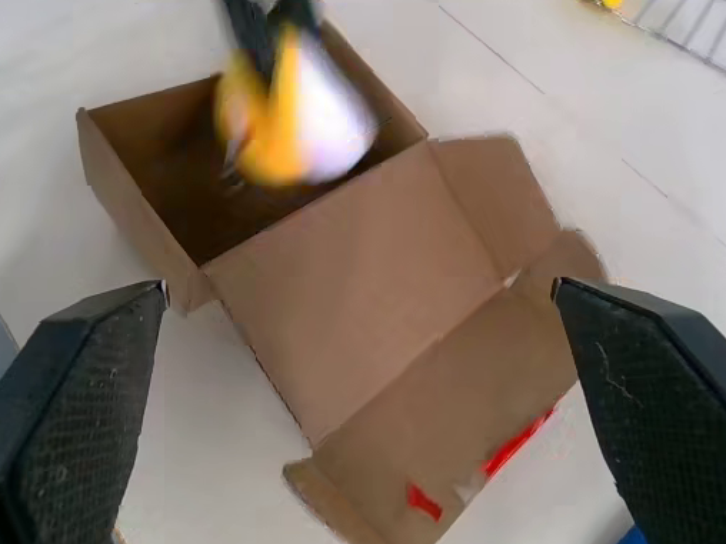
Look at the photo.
Range to point <425, 440>? A rough figure will do. Reply in plain English. It's 26cm away.
I want to know how far point <585, 194> is from the camera. A rough figure will do. Reply in plain English. Approximately 39cm.
I want to know how far point <7, 69> is from the camera. A rough figure will do. Reply in plain English. I'd say 35cm.
Is point <426, 413> in excess of 10cm from the lens? (yes/no) yes
How far away does point <658, 30> sit from the point where this was shot? A rough figure will do. Reply in plain English. Around 52cm.
What is the direct line distance between point <426, 413> and point <585, 194>? A rough figure will do. Reply in plain English. Straight line: 20cm.
What distance separates point <105, 413> from the camera? A rough figure will do. Reply in plain English. Around 7cm.
